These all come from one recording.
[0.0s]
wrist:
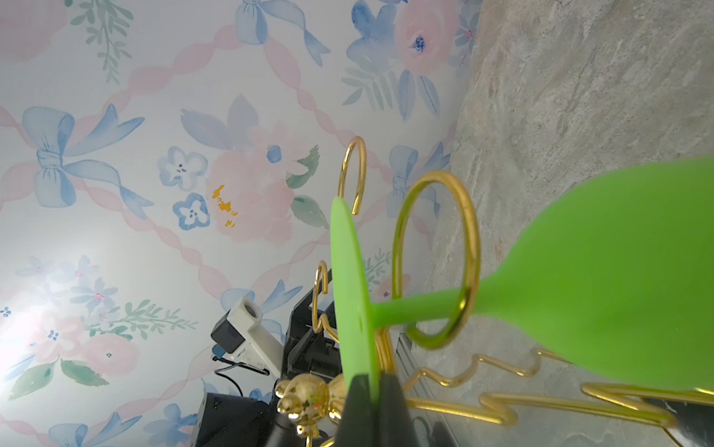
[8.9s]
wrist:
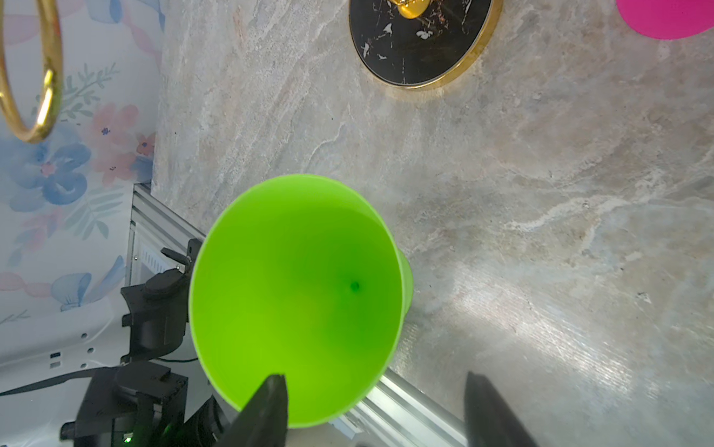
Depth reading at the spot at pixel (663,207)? approximately 25.5 cm
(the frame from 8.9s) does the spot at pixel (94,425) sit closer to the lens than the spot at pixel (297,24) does yes
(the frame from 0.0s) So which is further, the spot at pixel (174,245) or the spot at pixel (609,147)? the spot at pixel (174,245)
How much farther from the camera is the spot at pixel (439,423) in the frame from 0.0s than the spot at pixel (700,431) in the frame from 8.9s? 40.1 cm
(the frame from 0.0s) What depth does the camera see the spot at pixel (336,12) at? approximately 60.2 cm
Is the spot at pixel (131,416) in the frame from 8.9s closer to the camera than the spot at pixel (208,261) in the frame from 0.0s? yes
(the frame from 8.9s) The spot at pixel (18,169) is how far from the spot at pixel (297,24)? approximately 49.4 cm
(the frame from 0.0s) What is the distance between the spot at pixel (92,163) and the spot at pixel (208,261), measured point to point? approximately 23.0 cm
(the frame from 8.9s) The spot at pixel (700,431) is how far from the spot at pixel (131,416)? approximately 42.9 cm
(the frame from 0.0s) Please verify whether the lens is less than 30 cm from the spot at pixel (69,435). no
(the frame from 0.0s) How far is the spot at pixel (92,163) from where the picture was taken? approximately 57.9 cm
